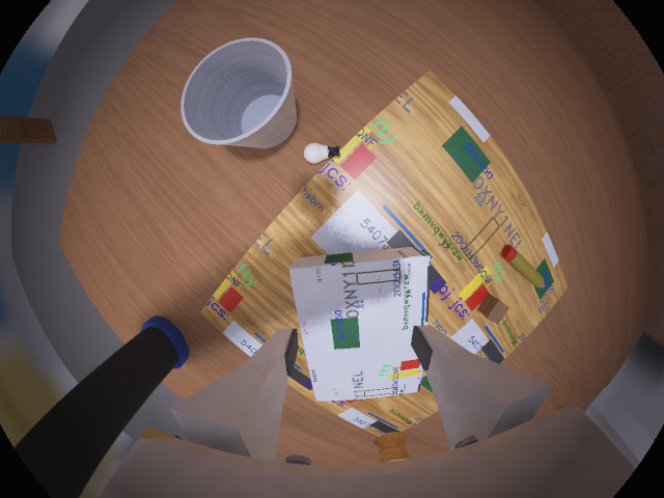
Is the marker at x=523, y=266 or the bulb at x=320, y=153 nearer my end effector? the bulb
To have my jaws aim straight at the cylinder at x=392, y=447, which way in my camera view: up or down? down
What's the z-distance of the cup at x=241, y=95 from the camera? 7.4 in
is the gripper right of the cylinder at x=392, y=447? no
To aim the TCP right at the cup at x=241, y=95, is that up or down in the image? up
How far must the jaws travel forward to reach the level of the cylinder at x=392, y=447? 4.5 in
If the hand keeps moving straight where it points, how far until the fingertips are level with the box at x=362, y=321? 4.1 in
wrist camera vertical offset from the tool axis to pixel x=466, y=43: up: 11.2 in
